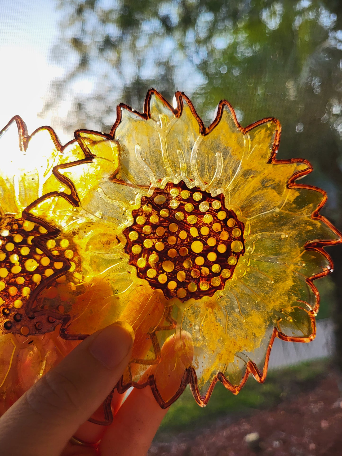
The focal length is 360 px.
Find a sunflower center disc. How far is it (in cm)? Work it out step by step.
Location: (184, 242)
Opposite edges: (132, 212), (233, 269)
Size in the image = √((233 − 132)² + (269 − 212)²) = 116 px
Physical size ≈ 3.7 cm
Depth = focal length × physical size ÷ size in the image = 360 × 3.7 ÷ 116 = 11.5 cm
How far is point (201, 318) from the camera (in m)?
0.116
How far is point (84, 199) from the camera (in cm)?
10.8
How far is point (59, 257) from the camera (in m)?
0.106
